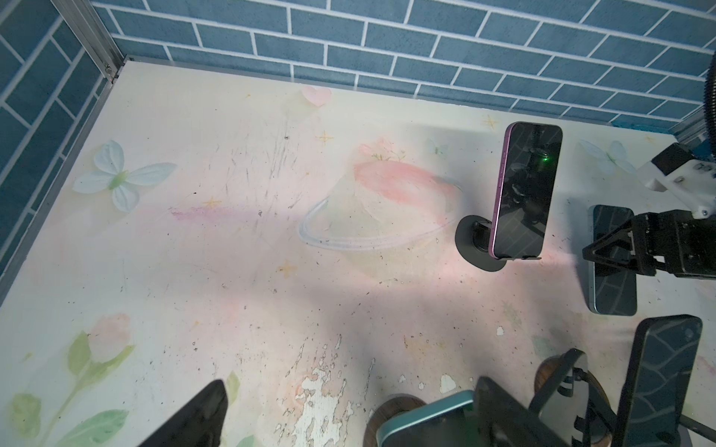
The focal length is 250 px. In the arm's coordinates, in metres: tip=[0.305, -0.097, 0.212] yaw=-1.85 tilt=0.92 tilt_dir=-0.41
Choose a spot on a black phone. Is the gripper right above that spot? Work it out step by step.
Black phone: at (645, 427)
Where the gripper would land: (315, 379)
Offset right in the image: about 0.300 m
Offset up in the image: about -0.039 m
Image right, in the arm's axes = (cos(yaw), sin(yaw)) = (cos(-1.85), sin(-1.85)) = (-0.276, -0.961)
Image up, in the arm's axes = (-sin(yaw), cos(yaw)) = (0.961, -0.276)
Move = offset right * image right + offset up * image up = 0.300 * (-0.276, -0.961) + (-0.039) * (0.961, -0.276) = (-0.120, -0.278) m
Target = tip + move = (0.305, -0.097) + (-0.120, -0.278) = (0.185, -0.375) m
Distance to move = sqrt((-0.120)^2 + (-0.278)^2) = 0.303 m
Lined up (within 0.02 m)? 0.303 >= 0.02, so no
